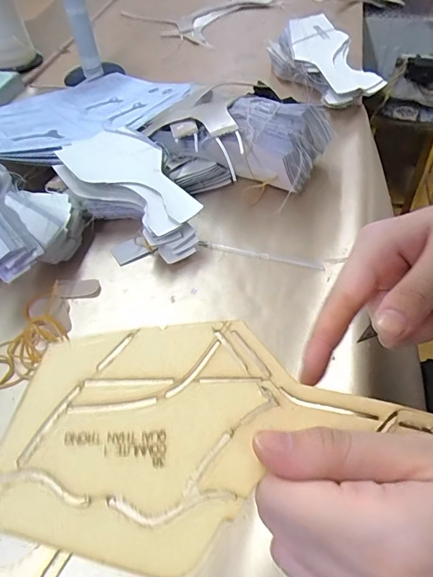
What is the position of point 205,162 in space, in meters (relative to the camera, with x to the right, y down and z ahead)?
(-0.012, -0.140, 0.468)

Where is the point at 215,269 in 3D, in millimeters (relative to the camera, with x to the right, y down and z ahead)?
(-1, -18, 408)

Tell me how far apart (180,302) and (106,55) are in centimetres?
53.4

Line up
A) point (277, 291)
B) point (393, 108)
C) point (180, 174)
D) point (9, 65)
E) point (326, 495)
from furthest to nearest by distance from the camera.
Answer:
point (393, 108), point (9, 65), point (180, 174), point (277, 291), point (326, 495)

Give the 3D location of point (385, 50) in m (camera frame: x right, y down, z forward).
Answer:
(0.333, -0.467, 0.826)

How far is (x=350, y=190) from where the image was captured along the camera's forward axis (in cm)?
45.7

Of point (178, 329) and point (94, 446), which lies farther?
point (178, 329)

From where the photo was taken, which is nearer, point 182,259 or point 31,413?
point 31,413

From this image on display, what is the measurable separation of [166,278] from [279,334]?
0.399ft

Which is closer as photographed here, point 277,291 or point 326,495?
point 326,495

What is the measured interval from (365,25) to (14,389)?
86.4cm

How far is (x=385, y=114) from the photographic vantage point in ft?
2.914

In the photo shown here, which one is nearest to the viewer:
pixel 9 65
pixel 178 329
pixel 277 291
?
pixel 178 329

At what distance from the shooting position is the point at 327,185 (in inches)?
18.31

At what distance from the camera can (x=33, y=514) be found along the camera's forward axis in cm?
13.5

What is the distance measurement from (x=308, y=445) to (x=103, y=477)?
70mm

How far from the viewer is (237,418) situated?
157 mm

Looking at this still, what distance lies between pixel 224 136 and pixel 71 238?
0.180 meters

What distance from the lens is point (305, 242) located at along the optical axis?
42.0 centimetres

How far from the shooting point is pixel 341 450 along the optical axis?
13.9 centimetres

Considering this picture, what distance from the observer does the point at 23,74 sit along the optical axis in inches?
26.57

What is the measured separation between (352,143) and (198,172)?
0.635ft

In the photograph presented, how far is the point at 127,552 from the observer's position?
13.2 centimetres
